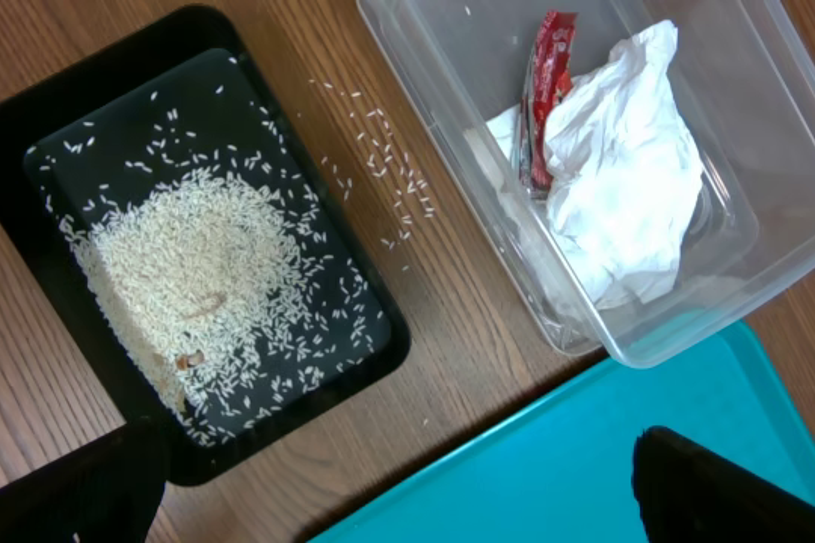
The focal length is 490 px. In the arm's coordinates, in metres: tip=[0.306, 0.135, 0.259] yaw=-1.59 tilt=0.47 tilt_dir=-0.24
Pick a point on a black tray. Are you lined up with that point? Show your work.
Black tray: pixel (80, 97)
Where the gripper would land: (361, 321)
Offset right in the image ~ -0.193 m
Offset up in the image ~ 0.152 m
Image right, in the arm's axes = (cos(yaw), sin(yaw)) = (cos(-1.59), sin(-1.59)) = (-0.019, -1.000)
Image up, in the arm's axes = (-sin(yaw), cos(yaw)) = (1.000, -0.019)
Move = offset right * image right + offset up * image up = -0.193 * (-0.019, -1.000) + 0.152 * (1.000, -0.019) = (0.156, 0.190) m
Goal = tip + move = (0.306, 0.135) + (0.156, 0.190) = (0.462, 0.325) m
Length of the move = sqrt(0.156**2 + 0.190**2) = 0.246 m
Lined up (within 0.02 m)? 0.246 >= 0.02, so no
